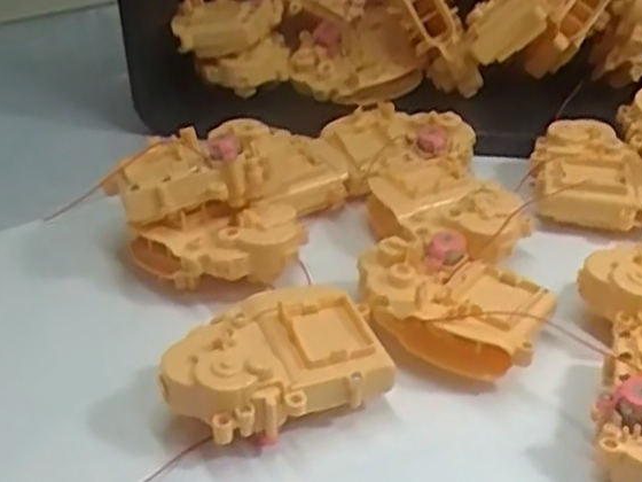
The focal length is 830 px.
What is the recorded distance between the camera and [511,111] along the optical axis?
619 mm

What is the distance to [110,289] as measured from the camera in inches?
18.31

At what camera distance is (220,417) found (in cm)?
33.7

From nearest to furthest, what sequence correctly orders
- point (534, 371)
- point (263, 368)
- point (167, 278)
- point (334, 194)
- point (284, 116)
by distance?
1. point (263, 368)
2. point (534, 371)
3. point (167, 278)
4. point (334, 194)
5. point (284, 116)

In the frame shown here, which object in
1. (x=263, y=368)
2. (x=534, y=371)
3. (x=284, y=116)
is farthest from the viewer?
(x=284, y=116)

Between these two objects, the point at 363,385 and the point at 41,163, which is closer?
the point at 363,385

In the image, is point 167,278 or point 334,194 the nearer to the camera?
point 167,278

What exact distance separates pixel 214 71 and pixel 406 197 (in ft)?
0.642

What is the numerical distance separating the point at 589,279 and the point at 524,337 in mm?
60

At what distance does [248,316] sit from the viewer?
38.7 centimetres

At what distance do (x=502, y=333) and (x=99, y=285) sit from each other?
0.229 m

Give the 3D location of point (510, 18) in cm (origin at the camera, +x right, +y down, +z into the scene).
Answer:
(12.4, -14.5, 53.8)

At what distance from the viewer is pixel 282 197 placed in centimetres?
47.1

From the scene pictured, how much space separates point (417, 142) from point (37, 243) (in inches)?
9.46

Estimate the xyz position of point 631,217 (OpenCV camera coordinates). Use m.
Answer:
(0.180, -0.014, 0.476)

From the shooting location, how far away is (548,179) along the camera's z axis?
0.497 metres

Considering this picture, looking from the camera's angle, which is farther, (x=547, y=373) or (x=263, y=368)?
(x=547, y=373)

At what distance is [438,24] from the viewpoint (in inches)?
22.80

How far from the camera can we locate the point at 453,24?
0.572m

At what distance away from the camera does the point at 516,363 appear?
375 mm

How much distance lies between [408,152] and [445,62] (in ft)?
0.321

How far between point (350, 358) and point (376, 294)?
52mm

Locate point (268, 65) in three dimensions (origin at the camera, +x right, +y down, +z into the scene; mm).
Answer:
(-37, -125, 589)
